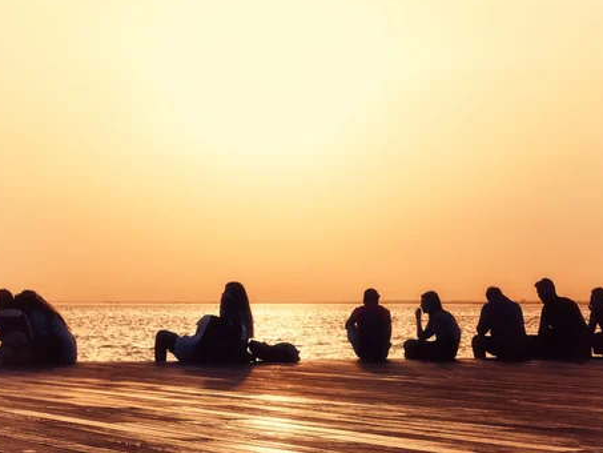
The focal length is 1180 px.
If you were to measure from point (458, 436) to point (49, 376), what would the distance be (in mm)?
8056

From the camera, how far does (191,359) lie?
681 inches

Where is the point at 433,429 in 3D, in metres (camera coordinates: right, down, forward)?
(0.90, 1.38, 7.99)

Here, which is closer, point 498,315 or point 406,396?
point 406,396

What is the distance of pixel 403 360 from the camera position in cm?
1816

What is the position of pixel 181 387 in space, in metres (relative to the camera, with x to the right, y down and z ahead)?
(-1.26, 1.69, 12.38)

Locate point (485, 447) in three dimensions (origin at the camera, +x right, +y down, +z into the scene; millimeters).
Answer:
(1099, 1319, 7021)

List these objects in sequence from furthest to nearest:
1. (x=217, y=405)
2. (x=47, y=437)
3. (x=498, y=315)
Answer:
(x=498, y=315)
(x=217, y=405)
(x=47, y=437)

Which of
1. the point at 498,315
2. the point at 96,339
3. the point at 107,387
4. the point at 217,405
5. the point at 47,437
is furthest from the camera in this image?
the point at 96,339

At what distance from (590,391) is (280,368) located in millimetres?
5361

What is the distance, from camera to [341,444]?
23.5ft

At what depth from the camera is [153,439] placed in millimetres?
7472

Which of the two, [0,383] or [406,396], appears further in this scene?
[0,383]

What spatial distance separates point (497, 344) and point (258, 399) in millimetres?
7972

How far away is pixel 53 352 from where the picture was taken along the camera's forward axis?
56.3 ft

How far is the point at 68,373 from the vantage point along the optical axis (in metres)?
15.0

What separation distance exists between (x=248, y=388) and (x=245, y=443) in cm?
493

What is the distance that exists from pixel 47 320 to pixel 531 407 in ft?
31.2

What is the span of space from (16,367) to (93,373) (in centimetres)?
221

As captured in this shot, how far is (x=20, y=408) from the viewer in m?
9.84

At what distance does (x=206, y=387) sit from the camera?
486 inches

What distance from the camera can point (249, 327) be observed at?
694 inches

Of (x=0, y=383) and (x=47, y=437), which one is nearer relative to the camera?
(x=47, y=437)
